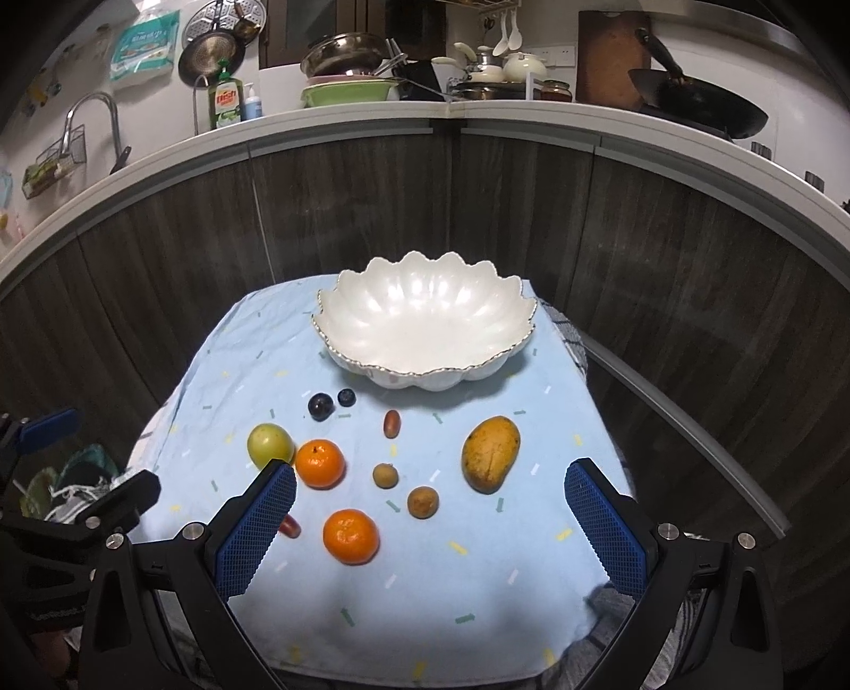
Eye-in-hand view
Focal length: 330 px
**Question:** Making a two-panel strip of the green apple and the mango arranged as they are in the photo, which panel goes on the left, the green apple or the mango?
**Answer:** The green apple

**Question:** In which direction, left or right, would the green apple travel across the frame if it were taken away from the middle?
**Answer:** Left

